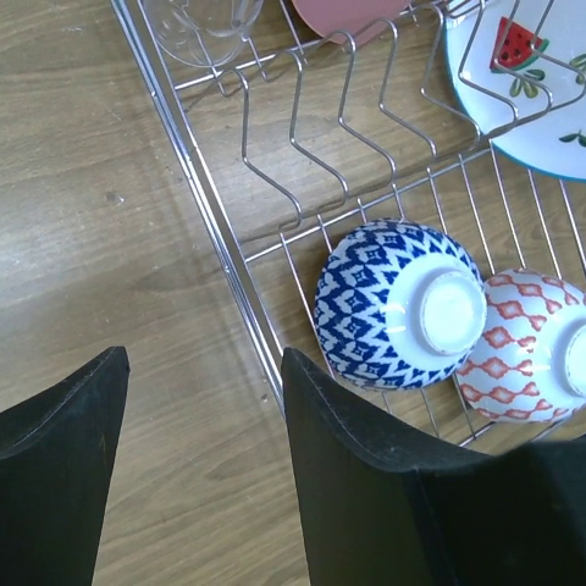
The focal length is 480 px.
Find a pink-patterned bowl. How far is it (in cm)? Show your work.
Position in the image: (540, 363)
Endpoints: (520, 421), (565, 282)
Apparent size = √((565 - 520)² + (421 - 282)²) = 146 px
True size ≈ 10.0 cm
Depth = focal length × true size / apparent size = 480 × 10.0 / 146 = 32.9 cm
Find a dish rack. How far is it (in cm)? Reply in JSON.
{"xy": [309, 139], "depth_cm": 33.0}
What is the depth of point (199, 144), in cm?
30.8
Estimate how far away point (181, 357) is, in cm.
31.0
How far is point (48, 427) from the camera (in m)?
0.086
